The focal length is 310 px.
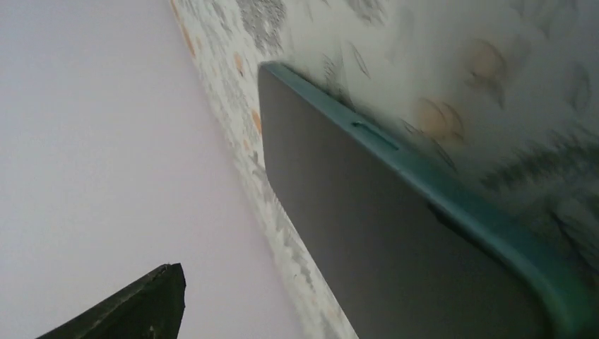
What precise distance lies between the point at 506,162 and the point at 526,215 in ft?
0.04

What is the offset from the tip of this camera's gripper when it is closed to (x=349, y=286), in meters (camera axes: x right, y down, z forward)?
(0.019, 0.016, 0.037)

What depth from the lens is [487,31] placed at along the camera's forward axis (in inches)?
2.11

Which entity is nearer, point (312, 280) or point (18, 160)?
point (312, 280)

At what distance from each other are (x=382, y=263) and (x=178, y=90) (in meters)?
0.39

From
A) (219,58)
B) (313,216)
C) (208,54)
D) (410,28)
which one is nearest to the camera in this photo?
(410,28)

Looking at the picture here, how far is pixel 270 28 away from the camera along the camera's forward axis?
0.13m

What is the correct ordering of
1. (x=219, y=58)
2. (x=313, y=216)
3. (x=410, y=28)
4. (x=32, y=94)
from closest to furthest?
(x=410, y=28) → (x=313, y=216) → (x=219, y=58) → (x=32, y=94)

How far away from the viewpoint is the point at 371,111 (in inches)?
3.70

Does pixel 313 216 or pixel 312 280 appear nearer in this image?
pixel 313 216

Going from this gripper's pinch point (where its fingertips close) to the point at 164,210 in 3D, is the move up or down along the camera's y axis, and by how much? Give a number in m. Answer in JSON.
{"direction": "down", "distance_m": 0.025}

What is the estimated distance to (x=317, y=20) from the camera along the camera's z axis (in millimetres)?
99

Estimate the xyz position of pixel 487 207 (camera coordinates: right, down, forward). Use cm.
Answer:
(4.1, 0.8, 6.6)

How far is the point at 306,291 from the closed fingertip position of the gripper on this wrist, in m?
0.26

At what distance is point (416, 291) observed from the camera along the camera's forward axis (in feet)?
0.27

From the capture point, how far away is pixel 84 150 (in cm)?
37.7

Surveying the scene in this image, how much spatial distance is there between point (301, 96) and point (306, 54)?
0.055ft

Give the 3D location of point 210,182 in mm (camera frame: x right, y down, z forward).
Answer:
(-131, 20, 443)

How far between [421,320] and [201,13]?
247 mm

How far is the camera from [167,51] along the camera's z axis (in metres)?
0.39

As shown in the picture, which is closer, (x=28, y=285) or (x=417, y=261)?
(x=417, y=261)

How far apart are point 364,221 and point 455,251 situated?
0.04 m

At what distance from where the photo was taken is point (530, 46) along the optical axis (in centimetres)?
4.9

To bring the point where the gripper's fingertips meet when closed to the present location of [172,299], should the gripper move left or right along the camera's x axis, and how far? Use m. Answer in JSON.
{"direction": "left", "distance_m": 0.040}

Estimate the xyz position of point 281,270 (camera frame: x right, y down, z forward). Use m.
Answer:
(-0.029, 0.152, 0.455)

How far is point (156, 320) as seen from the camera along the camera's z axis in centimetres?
8.2

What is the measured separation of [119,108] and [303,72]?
1.148 feet
